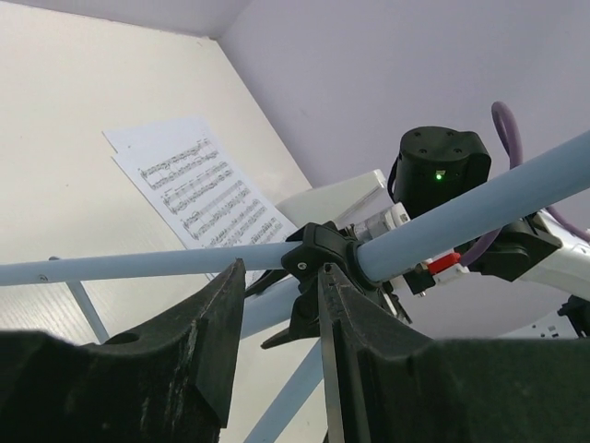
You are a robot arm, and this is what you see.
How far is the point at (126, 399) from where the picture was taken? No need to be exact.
Approximately 5 centimeters.

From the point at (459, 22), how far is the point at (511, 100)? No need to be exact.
Approximately 17 centimeters.

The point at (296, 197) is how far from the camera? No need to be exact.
Approximately 67 centimeters.

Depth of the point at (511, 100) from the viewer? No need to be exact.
Approximately 67 centimeters.

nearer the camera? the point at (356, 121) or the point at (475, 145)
The point at (475, 145).

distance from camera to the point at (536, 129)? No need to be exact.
Approximately 68 centimeters.

